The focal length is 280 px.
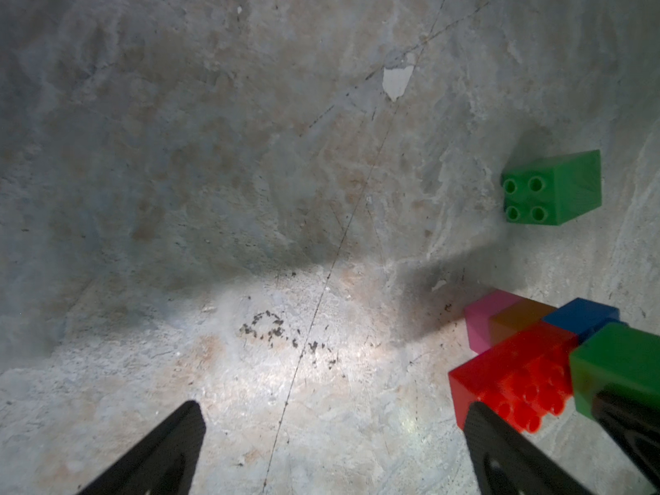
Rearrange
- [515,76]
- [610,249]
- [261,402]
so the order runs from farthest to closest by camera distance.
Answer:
[610,249] → [515,76] → [261,402]

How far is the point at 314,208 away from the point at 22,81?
0.388 feet

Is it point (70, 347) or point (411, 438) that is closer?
point (70, 347)

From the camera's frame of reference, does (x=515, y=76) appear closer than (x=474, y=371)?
No

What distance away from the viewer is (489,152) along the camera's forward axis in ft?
0.574

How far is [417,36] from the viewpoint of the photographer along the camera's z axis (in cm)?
15.0

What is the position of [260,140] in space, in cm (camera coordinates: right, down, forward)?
(-3.3, -4.7, 13.2)

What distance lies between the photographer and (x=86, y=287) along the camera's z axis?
4.65 inches

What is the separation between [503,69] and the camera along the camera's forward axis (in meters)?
0.170

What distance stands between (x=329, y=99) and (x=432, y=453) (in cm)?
22.5

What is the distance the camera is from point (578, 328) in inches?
5.52

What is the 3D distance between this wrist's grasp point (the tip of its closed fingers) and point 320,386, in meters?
0.069

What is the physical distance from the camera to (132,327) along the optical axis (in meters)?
0.125

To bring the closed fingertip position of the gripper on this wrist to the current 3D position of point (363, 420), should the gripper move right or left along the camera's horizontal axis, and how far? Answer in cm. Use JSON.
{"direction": "right", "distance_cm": 1.9}

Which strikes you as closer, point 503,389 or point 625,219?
point 503,389

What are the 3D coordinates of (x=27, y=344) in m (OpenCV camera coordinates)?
(-0.124, 0.037, 0.114)

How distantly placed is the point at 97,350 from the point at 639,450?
0.743ft

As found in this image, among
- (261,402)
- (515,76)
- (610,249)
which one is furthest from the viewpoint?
(610,249)

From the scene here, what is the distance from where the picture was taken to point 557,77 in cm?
18.4

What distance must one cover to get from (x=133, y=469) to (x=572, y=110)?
11.25 inches

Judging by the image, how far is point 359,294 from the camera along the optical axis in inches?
6.26

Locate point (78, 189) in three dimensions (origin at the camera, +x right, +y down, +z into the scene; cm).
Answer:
(-10.1, -2.2, 11.3)

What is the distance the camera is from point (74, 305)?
118mm

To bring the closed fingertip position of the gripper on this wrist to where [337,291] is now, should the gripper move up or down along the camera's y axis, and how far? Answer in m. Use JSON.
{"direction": "up", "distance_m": 0.029}

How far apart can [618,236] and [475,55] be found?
0.195 meters

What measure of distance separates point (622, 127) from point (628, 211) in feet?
0.214

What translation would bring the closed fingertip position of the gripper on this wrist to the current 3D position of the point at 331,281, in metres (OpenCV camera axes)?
(0.000, -0.035, 0.058)
